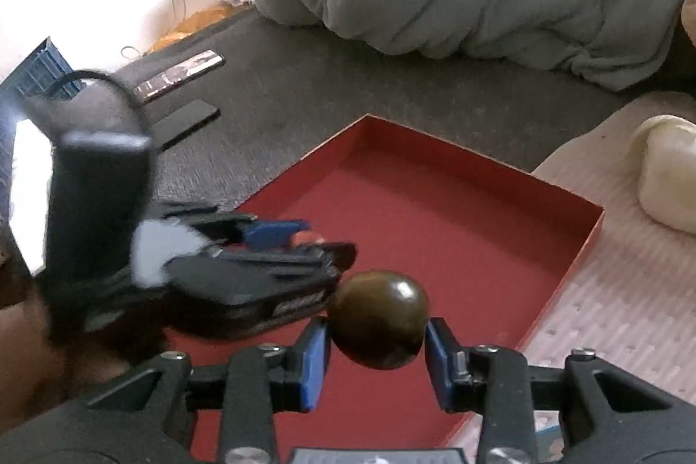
(1) I want the one farther from the camera, the brown fruit located at (378,311) or the red tray located at (492,240).
Solution: It's the red tray.
(2) open gripper how much for the brown fruit located at (378,311)? (Unit: cm)
Solution: My estimate is 3.0 cm.
